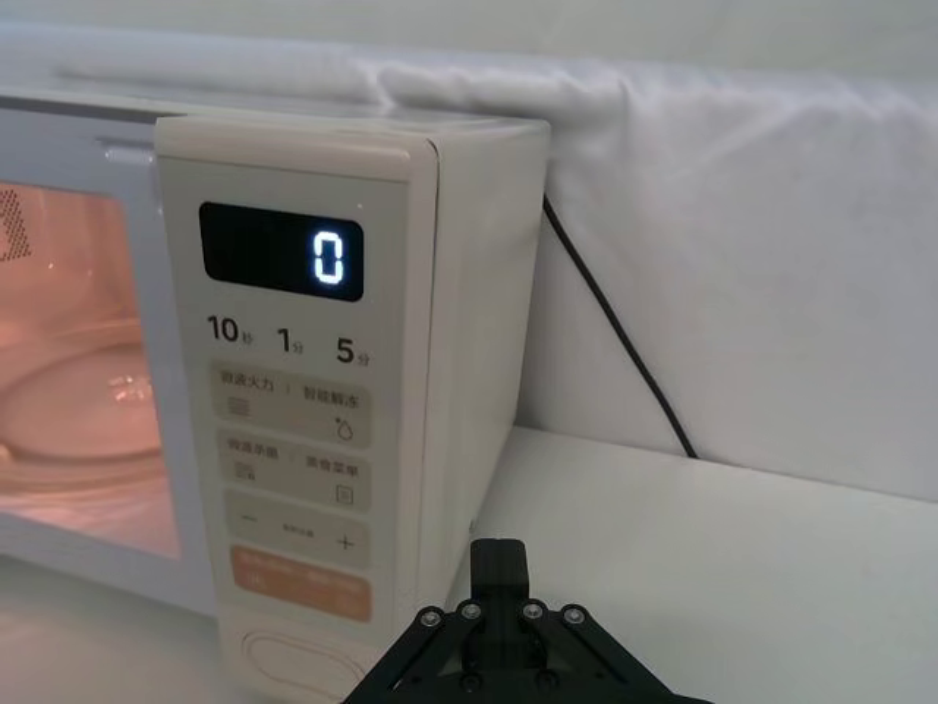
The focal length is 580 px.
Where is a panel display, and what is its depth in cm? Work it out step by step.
Pixel: (311, 255)
Edges: (276, 289), (286, 212)
Size in the image = √((286 − 276)² + (289 − 212)²) = 78 px
Real size ≈ 2.4 cm
Depth = focal length × real size / size in the image = 580 × 2.4 / 78 = 17.8 cm
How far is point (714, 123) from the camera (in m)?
0.386
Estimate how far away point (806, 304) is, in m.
0.416
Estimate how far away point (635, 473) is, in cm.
47.1
